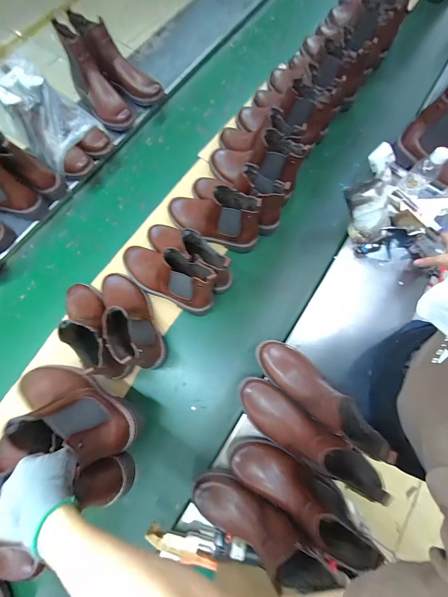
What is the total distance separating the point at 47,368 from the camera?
18.35 inches

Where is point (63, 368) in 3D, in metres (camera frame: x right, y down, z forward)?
(-0.332, 0.144, 0.484)

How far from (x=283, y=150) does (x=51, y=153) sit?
0.634m

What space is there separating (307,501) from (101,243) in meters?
0.776

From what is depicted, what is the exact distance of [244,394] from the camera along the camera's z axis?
50.3 cm

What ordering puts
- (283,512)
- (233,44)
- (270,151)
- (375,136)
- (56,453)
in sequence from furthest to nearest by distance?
1. (375,136)
2. (233,44)
3. (270,151)
4. (283,512)
5. (56,453)

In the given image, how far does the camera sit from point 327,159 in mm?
768

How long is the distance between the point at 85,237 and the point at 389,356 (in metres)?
0.826

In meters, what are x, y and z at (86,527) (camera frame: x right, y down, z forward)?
(-0.132, 0.220, 0.226)

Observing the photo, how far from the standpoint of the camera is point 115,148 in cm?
75.3

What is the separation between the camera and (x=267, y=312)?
701 millimetres

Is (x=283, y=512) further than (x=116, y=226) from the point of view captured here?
No

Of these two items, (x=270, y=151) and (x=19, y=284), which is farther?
(x=19, y=284)

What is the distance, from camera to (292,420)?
443 millimetres

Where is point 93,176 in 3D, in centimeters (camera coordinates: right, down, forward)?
(-41.8, -39.3, 75.2)

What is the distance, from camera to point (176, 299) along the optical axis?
570 mm

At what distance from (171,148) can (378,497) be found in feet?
3.394

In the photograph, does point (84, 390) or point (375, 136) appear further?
point (375, 136)

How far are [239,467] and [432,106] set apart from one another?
95.5 centimetres

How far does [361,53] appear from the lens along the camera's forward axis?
0.652 metres

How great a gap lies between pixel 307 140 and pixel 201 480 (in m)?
0.947

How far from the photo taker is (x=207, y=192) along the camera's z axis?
0.663 metres

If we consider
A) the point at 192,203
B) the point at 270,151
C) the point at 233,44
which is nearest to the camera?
the point at 270,151
